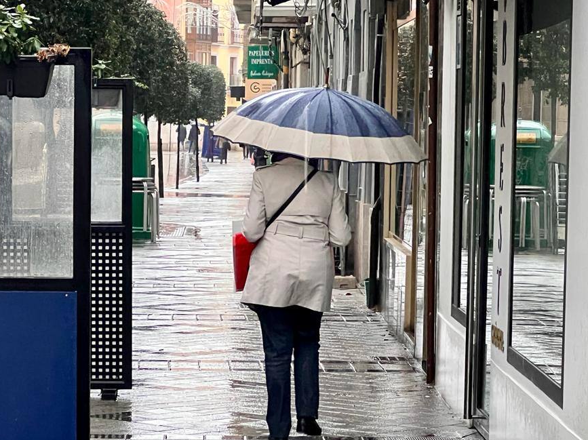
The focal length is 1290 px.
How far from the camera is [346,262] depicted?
16.8 m

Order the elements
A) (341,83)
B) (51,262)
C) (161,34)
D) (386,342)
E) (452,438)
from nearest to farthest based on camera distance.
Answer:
(51,262)
(452,438)
(386,342)
(341,83)
(161,34)

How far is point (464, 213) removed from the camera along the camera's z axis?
8.65m

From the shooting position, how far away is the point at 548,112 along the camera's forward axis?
6151 millimetres

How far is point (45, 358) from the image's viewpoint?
5.39 meters

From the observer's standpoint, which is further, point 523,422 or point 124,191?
point 124,191

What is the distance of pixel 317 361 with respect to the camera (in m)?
7.63

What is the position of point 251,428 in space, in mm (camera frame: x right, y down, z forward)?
(-262, 1277, 7908)

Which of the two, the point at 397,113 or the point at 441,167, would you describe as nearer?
the point at 441,167

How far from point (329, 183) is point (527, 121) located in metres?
1.35

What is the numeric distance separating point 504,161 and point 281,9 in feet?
63.6

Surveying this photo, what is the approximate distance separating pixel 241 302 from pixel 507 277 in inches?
60.4

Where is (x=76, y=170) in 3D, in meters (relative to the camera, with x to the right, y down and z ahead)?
(-0.91, -0.21, 5.37)

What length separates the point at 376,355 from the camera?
10.8 m

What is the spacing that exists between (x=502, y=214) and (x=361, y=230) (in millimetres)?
8324

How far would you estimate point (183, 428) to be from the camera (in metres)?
7.87

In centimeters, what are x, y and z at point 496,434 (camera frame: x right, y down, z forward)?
(112, 119, 716)

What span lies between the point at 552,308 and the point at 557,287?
14cm

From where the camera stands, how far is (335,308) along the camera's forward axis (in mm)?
13822

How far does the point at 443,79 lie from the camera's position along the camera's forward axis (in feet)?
30.6

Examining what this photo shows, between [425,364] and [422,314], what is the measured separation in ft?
1.96

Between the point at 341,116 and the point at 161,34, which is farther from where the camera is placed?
the point at 161,34

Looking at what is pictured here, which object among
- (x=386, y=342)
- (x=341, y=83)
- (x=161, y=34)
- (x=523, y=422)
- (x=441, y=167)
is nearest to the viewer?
(x=523, y=422)
